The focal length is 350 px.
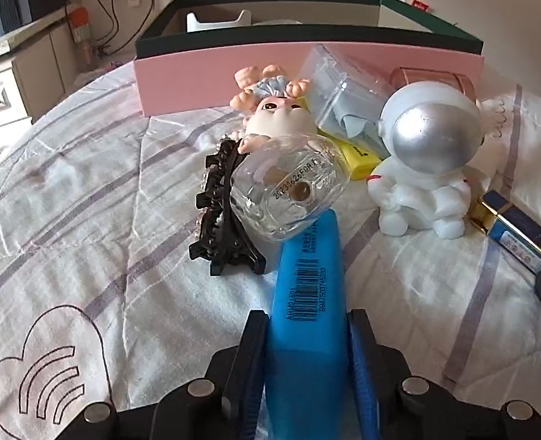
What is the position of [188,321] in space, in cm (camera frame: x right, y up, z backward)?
(-3.0, -3.6, -12.2)

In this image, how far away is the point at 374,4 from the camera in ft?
1.304

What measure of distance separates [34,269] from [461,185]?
0.208 metres

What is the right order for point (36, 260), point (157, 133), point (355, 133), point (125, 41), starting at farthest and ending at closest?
point (125, 41) → point (157, 133) → point (355, 133) → point (36, 260)

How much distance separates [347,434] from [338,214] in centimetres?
9.9

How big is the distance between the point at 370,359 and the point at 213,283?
6.9 centimetres

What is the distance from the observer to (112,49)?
1181 millimetres

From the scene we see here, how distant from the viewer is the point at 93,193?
6.90 inches

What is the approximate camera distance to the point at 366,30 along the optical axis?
0.219 meters

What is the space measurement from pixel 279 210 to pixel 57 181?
14.6 cm

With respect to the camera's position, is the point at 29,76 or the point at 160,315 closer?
the point at 160,315

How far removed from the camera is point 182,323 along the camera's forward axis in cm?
12.1

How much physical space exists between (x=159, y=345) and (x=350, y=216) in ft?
0.331

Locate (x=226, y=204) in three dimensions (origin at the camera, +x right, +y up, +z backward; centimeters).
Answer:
(-1.9, 0.7, -14.9)

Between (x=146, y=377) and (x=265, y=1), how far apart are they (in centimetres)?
43.5

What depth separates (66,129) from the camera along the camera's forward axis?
0.766ft

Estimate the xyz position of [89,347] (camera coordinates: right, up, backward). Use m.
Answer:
(-0.069, -0.047, -0.113)

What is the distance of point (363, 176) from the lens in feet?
0.595

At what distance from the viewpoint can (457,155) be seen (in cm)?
13.0

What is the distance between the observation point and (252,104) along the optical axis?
0.192m

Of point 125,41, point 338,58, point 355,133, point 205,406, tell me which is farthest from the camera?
point 125,41

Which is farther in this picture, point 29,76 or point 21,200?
point 29,76
